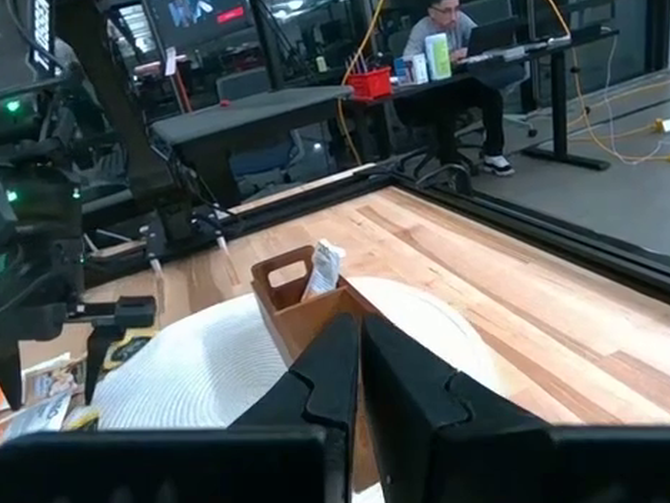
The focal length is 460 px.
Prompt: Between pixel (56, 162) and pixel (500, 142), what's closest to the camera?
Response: Pixel (56, 162)

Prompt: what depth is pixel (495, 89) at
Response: 2880 mm

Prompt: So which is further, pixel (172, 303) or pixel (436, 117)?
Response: Pixel (436, 117)

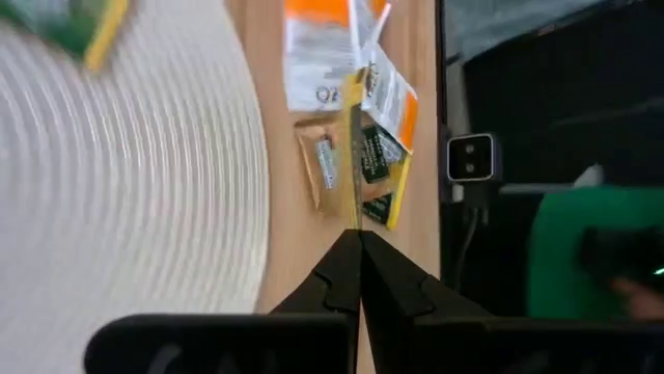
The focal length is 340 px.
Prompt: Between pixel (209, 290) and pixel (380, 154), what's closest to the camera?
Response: Pixel (209, 290)

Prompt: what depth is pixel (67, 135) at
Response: 131 mm

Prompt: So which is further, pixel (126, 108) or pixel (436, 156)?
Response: Pixel (436, 156)

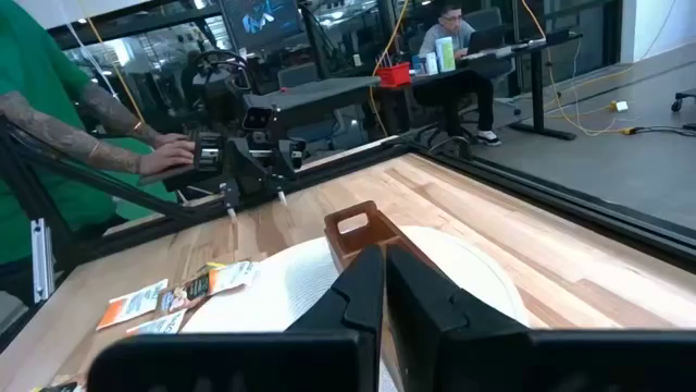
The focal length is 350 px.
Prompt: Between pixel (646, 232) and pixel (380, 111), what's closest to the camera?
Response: Pixel (646, 232)

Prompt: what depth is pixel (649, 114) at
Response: 3076 mm

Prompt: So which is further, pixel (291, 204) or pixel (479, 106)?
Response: Pixel (479, 106)

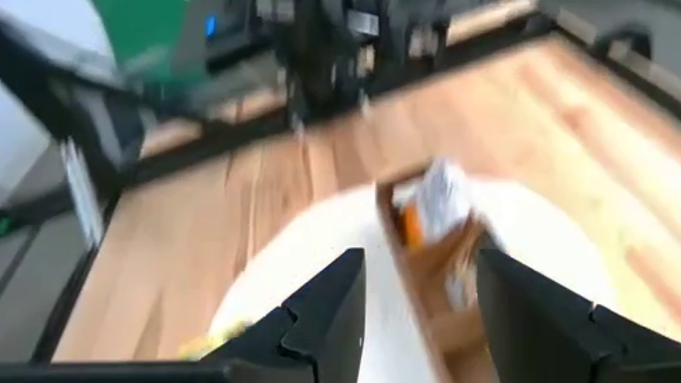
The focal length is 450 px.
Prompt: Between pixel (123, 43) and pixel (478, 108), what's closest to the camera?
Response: Pixel (478, 108)

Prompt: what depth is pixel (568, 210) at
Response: 414 mm

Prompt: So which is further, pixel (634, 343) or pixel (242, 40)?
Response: Pixel (242, 40)

